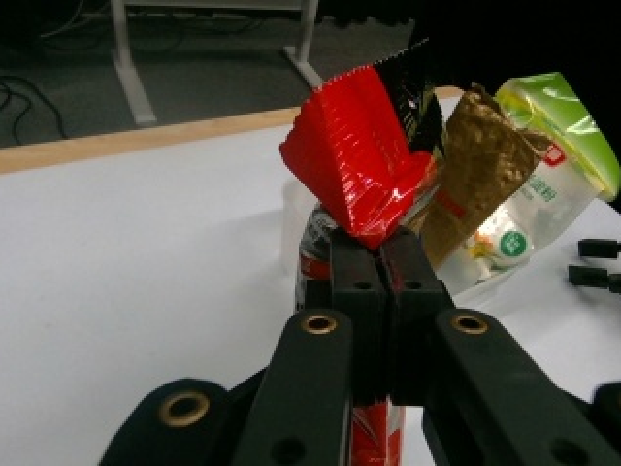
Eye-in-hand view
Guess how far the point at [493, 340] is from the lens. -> Around 6.7 cm
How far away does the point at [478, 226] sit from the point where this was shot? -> Around 35.2 cm
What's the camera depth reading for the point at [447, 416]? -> Around 7.0 cm
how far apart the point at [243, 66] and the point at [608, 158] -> Around 169.4 cm
